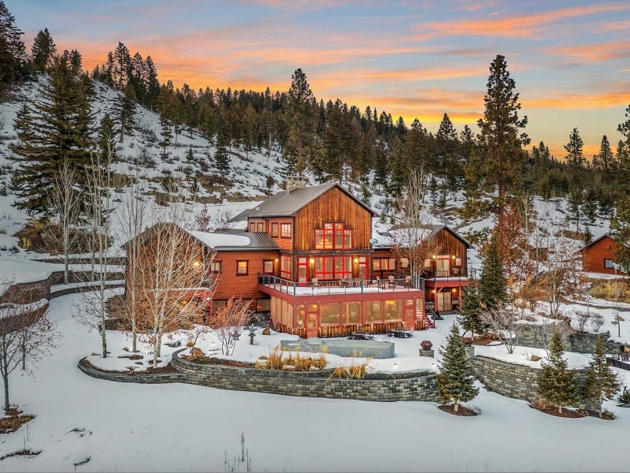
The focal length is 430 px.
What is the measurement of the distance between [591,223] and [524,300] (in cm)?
4750

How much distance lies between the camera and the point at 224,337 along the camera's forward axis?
19844mm

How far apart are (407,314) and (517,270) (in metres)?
11.8

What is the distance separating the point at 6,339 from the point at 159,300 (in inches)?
252

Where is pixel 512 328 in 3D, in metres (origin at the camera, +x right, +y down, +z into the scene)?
(10.25, 4.77, 22.55)

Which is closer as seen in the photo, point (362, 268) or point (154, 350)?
point (154, 350)

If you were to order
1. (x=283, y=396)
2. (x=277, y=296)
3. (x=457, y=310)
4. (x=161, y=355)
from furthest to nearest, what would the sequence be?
(x=457, y=310) > (x=277, y=296) > (x=161, y=355) > (x=283, y=396)

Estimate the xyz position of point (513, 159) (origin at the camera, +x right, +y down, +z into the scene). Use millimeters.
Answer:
(16815, -6493, 36688)

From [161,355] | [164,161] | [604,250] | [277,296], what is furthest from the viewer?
[164,161]

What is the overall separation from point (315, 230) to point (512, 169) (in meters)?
19.0

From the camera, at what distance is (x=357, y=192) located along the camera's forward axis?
7238cm

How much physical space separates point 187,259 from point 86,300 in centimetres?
689

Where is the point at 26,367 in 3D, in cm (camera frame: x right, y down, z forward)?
(-1210, 550, 1819)

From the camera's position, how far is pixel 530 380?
17656mm

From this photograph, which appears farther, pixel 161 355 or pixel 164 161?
pixel 164 161

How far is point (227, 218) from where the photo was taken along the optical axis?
1969 inches

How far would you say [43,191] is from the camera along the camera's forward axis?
110 feet

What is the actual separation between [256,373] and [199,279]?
10571 millimetres

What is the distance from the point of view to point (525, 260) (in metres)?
33.4

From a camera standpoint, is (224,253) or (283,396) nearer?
(283,396)

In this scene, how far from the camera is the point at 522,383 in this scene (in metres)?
17.9

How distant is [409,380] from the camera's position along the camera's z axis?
1678cm

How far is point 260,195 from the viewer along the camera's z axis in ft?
216
